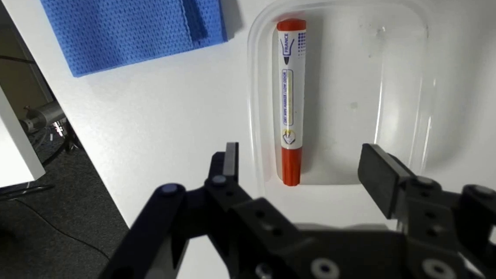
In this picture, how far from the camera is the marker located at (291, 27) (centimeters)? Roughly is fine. 22 cm
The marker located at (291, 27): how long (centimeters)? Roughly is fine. 13 cm
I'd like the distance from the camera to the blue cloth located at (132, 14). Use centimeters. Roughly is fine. 24 cm
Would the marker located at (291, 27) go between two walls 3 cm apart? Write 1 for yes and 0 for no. 1
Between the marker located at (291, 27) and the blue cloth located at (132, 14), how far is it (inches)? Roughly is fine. 5 in
